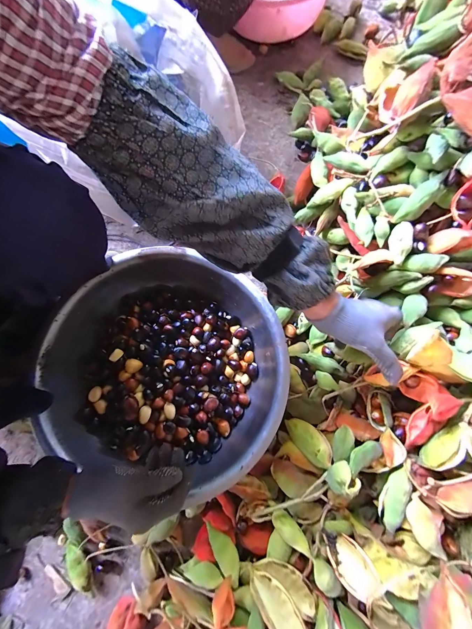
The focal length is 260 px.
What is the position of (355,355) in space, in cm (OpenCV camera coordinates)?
(19.8, 6.8, 43.8)

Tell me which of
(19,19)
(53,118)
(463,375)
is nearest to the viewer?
(19,19)

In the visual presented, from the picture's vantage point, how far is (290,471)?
448mm

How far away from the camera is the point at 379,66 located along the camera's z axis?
47.1 centimetres

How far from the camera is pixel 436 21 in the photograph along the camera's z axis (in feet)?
1.361

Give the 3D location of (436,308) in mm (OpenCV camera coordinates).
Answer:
(341, -11, 446)

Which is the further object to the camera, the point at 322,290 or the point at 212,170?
the point at 322,290

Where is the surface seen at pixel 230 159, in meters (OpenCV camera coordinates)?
(-0.006, -0.152, 0.253)

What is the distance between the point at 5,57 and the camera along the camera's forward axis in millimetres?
150

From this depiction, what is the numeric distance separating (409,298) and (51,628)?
2.670 ft

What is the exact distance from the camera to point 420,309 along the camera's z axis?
392 mm

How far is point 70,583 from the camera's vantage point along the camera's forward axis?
0.456m

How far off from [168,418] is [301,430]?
23.2 cm

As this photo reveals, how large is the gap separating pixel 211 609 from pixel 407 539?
0.992ft

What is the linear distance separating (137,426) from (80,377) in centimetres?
14.2

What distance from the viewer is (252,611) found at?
38.1 cm

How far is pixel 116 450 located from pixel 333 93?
0.941m

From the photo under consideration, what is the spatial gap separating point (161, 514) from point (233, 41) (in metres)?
1.033

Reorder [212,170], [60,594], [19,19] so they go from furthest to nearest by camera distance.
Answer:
[60,594] → [212,170] → [19,19]

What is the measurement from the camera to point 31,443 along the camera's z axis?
50.3 centimetres

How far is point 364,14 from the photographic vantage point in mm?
750

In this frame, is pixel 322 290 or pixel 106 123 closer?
pixel 106 123
